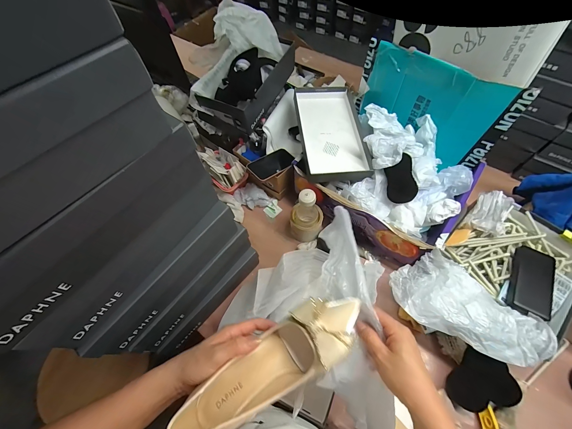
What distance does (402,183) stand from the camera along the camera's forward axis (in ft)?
1.94

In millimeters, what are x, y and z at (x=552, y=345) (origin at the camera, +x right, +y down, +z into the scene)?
(489, 240, 455)

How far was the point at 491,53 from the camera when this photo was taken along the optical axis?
46.2 centimetres

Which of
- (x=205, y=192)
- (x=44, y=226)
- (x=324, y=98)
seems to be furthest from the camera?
(x=324, y=98)

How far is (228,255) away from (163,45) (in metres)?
0.88

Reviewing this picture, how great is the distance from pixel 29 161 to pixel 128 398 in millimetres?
276

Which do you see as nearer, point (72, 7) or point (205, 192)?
point (72, 7)

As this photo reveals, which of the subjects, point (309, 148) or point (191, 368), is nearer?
point (191, 368)

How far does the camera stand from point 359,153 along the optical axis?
2.248 ft

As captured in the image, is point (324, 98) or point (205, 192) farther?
point (324, 98)

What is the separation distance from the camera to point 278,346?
0.34 meters

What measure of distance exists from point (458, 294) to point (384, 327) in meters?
0.27

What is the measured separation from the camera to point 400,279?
0.56 metres

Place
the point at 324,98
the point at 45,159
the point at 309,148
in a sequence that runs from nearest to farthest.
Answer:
1. the point at 45,159
2. the point at 309,148
3. the point at 324,98

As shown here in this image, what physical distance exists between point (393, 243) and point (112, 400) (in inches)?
23.55

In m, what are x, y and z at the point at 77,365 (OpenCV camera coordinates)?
(-0.568, 0.411, 0.674)

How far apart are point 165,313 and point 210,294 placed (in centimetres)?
11.4

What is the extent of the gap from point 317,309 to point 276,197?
51.1cm

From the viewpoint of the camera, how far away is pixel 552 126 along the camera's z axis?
63.5 cm

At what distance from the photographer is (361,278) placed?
38.8cm

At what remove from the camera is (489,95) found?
51.1 centimetres

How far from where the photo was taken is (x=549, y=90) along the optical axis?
23.38 inches

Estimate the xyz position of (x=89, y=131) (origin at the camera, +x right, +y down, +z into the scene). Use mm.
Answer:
(-166, -70, 209)
